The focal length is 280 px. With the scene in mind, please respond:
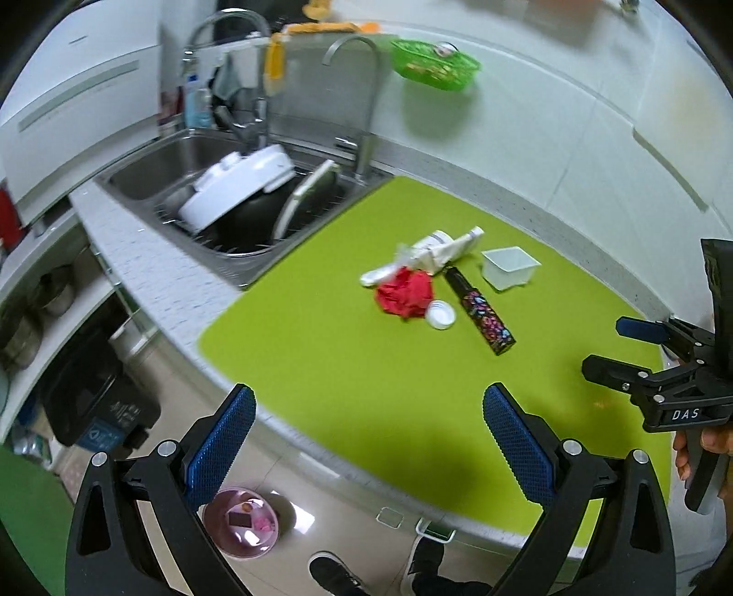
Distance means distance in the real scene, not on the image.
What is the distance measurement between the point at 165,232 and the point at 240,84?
469mm

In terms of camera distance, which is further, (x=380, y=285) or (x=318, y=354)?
(x=380, y=285)

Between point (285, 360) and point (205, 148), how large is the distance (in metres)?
0.81

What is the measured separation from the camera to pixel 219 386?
0.22 m

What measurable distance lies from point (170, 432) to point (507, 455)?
119.2cm

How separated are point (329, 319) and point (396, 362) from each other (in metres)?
0.08

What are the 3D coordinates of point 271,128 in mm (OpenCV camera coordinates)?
(-272, -501, 623)

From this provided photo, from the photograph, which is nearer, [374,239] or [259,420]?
[259,420]

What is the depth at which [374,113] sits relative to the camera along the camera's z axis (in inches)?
19.72

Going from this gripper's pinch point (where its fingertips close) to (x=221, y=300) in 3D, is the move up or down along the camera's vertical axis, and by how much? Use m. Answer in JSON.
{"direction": "up", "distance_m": 0.045}

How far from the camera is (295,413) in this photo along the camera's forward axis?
21.7cm

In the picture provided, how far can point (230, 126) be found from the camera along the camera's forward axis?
45.5cm

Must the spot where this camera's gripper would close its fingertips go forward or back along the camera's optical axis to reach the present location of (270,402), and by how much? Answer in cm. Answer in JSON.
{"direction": "forward", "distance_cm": 8.8}

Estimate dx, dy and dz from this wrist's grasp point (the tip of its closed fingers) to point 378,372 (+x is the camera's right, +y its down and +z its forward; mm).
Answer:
(8, 23, 123)

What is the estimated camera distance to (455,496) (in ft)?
0.62

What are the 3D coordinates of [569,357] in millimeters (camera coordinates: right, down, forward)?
(268, 63, 306)

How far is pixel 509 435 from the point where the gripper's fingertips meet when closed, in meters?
0.07

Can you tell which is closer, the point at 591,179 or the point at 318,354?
the point at 318,354

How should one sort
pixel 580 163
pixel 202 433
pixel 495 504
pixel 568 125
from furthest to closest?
1. pixel 580 163
2. pixel 568 125
3. pixel 495 504
4. pixel 202 433

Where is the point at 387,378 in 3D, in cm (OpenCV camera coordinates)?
(1.6, 6.2, 25.2)

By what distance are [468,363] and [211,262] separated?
317 millimetres

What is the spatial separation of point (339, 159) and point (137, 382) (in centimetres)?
99.1

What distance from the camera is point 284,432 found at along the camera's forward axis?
20.6 cm

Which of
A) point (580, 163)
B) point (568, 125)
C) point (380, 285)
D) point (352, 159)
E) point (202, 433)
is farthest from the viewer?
point (352, 159)

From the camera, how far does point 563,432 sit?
0.24 metres

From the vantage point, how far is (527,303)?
354mm

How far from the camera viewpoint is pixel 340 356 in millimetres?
259
